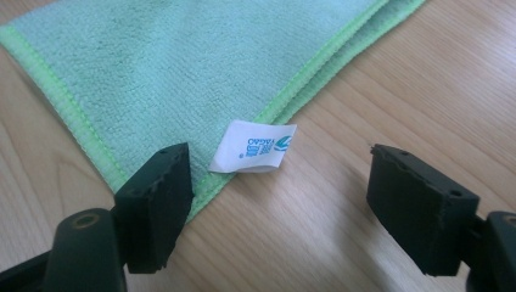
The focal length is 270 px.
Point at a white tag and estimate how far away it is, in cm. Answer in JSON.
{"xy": [254, 142], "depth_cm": 10.0}
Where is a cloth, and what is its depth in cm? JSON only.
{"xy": [151, 69], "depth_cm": 11.4}
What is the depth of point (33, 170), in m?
0.111
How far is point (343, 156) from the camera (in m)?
0.114
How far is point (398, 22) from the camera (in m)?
0.144
